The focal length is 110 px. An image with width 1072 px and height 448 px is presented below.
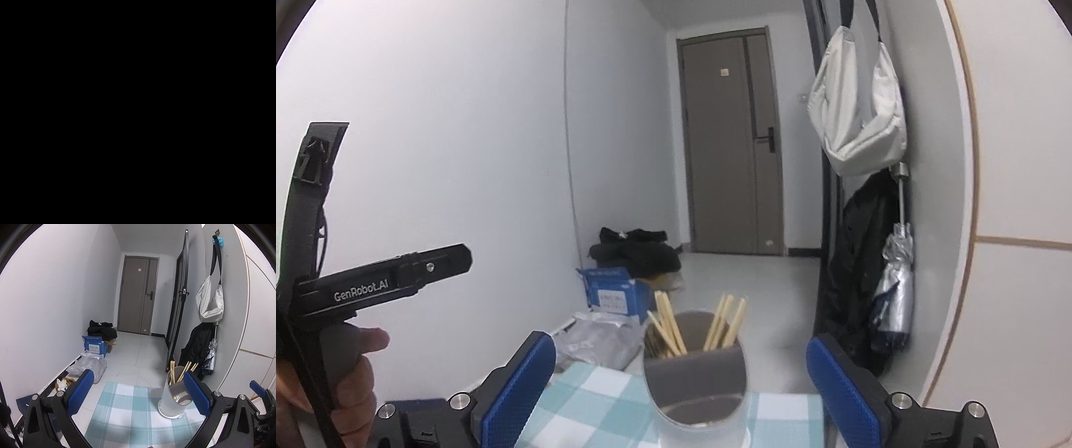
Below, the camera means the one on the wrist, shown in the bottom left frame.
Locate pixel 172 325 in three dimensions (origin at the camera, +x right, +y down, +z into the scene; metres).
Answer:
(0.727, -0.343, 2.112)

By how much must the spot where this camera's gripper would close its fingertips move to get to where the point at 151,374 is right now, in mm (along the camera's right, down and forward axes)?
(167, 353, 1092)

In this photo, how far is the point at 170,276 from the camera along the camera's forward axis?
2095 millimetres

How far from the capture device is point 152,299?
7.778 ft

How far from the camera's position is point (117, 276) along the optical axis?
2.178 metres

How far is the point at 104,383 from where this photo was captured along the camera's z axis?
0.971 metres

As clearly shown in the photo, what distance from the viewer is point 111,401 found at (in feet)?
1.185

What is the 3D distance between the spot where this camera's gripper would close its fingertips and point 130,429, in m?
0.282

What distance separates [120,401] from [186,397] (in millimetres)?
249

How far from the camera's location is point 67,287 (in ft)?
2.562

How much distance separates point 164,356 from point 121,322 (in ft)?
4.804

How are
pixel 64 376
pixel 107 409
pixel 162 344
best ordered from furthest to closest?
pixel 162 344
pixel 64 376
pixel 107 409

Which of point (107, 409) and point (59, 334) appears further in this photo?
point (59, 334)

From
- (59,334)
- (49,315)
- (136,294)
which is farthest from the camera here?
(136,294)

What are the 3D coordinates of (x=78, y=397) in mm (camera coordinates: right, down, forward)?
(-49, 46, 69)

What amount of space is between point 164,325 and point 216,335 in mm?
2029

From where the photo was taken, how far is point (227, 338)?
1.449 ft

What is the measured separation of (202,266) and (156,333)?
6.666 ft

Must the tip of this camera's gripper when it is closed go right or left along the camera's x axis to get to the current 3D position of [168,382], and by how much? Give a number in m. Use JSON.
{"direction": "right", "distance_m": 0.093}

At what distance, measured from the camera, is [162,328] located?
8.452 ft

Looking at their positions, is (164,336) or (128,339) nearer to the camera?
(128,339)

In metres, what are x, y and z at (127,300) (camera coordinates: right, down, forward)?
(-0.237, -1.005, 2.446)

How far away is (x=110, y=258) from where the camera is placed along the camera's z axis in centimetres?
152.5

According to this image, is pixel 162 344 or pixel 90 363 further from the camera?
pixel 162 344

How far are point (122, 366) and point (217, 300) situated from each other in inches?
47.37

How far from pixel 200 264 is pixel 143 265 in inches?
70.95

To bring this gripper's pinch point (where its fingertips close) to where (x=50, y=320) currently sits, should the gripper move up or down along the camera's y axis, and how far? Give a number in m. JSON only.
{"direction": "up", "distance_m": 0.221}
